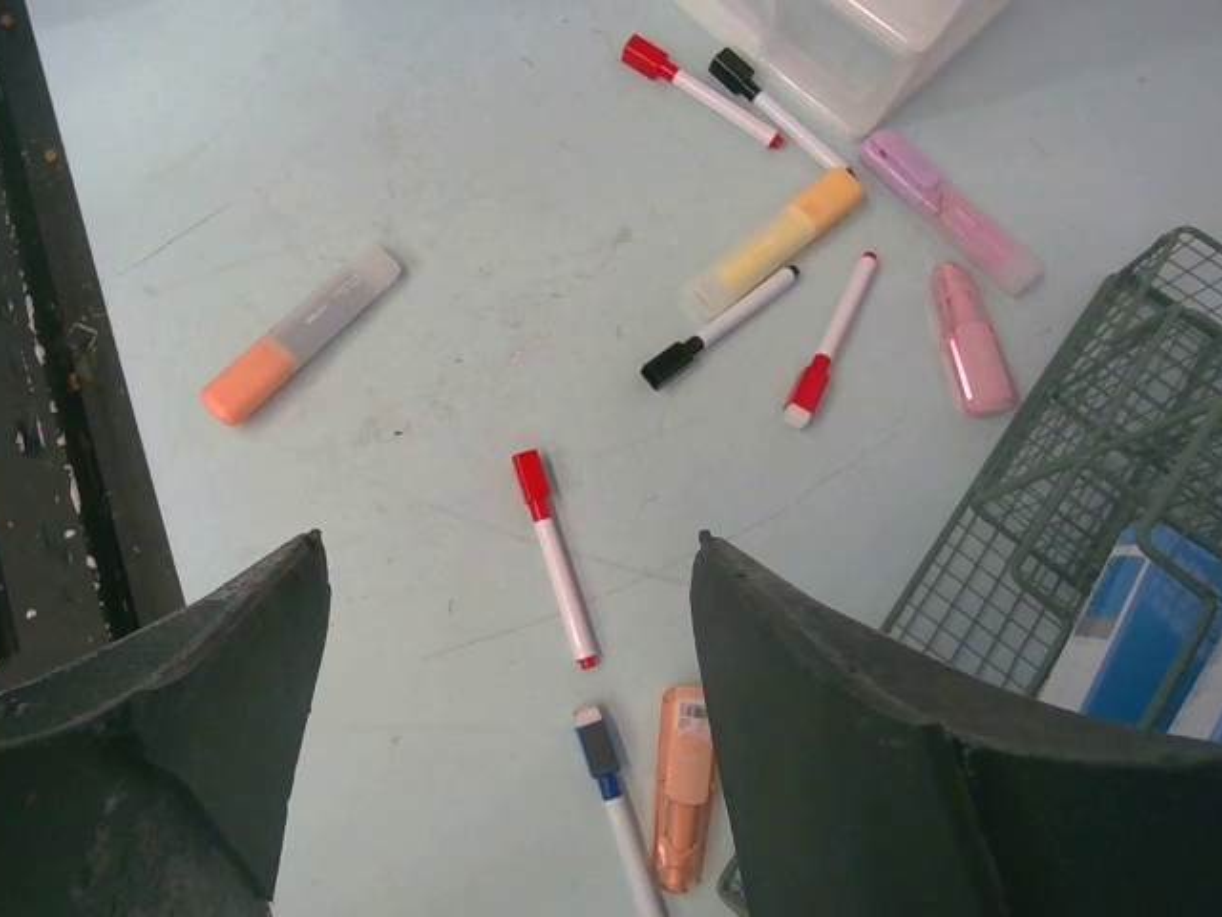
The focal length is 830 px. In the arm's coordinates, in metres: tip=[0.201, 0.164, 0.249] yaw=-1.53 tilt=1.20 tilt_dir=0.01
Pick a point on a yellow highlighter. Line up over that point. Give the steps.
Yellow highlighter: at (833, 195)
Going straight down, the gripper lands at: (478, 654)
Error right in the image ≈ 0.188 m
Error up in the image ≈ 0.238 m
Image right, in the arm's axes = (cos(yaw), sin(yaw)) = (cos(-1.53), sin(-1.53)) = (0.041, -0.999)
Image up, in the arm's axes = (-sin(yaw), cos(yaw)) = (0.999, 0.041)
Move = error right · image right + error up · image up = 0.188 · (0.041, -0.999) + 0.238 · (0.999, 0.041) = (0.245, -0.178) m
Goal = tip + move = (0.201, 0.164) + (0.245, -0.178) = (0.446, -0.014) m
Distance to move = √(0.245² + (-0.178)²) = 0.303 m
Lined up before moving (within 0.02 m)? 0.303 ≥ 0.02, so no
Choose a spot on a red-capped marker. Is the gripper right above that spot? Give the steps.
Red-capped marker: at (529, 463)
Going straight down, the gripper lands at: (478, 654)
Error right in the image ≈ 0.024 m
Error up in the image ≈ 0.088 m
Image right, in the arm's axes = (cos(yaw), sin(yaw)) = (cos(-1.53), sin(-1.53)) = (0.041, -0.999)
Image up, in the arm's axes = (-sin(yaw), cos(yaw)) = (0.999, 0.041)
Move = error right · image right + error up · image up = 0.024 · (0.041, -0.999) + 0.088 · (0.999, 0.041) = (0.089, -0.020) m
Goal = tip + move = (0.201, 0.164) + (0.089, -0.020) = (0.290, 0.144) m
Distance to move = √(0.089² + (-0.020)²) = 0.091 m
Lined up (within 0.02 m)? 0.091 ≥ 0.02, so no
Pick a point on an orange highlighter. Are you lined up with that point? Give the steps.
Orange highlighter: at (686, 768)
Going straight down, the gripper lands at: (478, 654)
Error right in the image ≈ 0.091 m
Error up in the image ≈ -0.050 m
Image right, in the arm's axes = (cos(yaw), sin(yaw)) = (cos(-1.53), sin(-1.53)) = (0.041, -0.999)
Image up, in the arm's axes = (-sin(yaw), cos(yaw)) = (0.999, 0.041)
Move = error right · image right + error up · image up = 0.091 · (0.041, -0.999) + (-0.050) · (0.999, 0.041) = (-0.046, -0.093) m
Goal = tip + move = (0.201, 0.164) + (-0.046, -0.093) = (0.155, 0.071) m
Distance to move = √((-0.046)² + (-0.093)²) = 0.104 m
Lined up (within 0.02 m)? 0.104 ≥ 0.02, so no
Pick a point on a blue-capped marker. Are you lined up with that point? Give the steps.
Blue-capped marker: at (590, 721)
Going straight down, the gripper lands at: (478, 654)
Error right in the image ≈ 0.050 m
Error up in the image ≈ -0.029 m
Image right, in the arm's axes = (cos(yaw), sin(yaw)) = (cos(-1.53), sin(-1.53)) = (0.041, -0.999)
Image up, in the arm's axes = (-sin(yaw), cos(yaw)) = (0.999, 0.041)
Move = error right · image right + error up · image up = 0.050 · (0.041, -0.999) + (-0.029) · (0.999, 0.041) = (-0.027, -0.051) m
Goal = tip + move = (0.201, 0.164) + (-0.027, -0.051) = (0.174, 0.113) m
Distance to move = √((-0.027)² + (-0.051)²) = 0.058 m
Lined up (within 0.02 m)? 0.058 ≥ 0.02, so no
